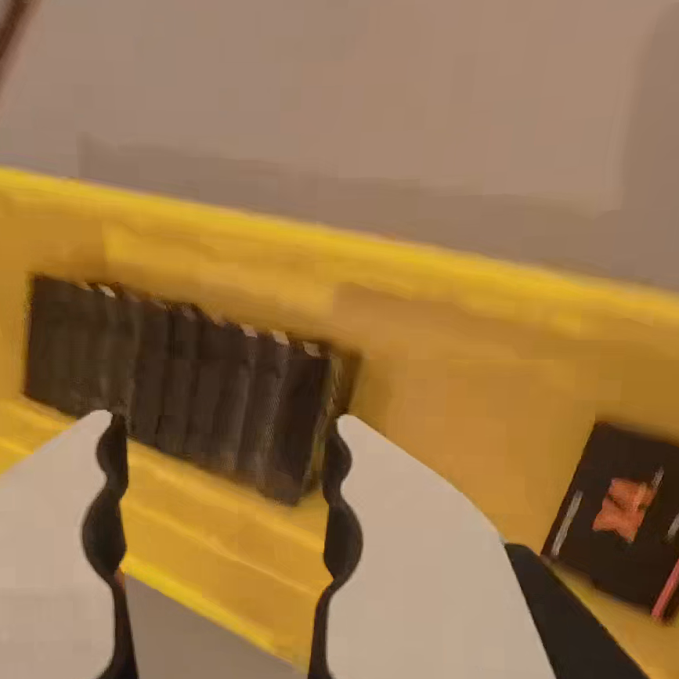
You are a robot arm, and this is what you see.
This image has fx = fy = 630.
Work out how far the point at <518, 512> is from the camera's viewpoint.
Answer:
About 22.8 centimetres
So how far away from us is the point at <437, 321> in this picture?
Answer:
About 23.8 centimetres
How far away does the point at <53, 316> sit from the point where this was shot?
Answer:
About 26.0 centimetres
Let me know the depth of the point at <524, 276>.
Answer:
About 14.8 centimetres
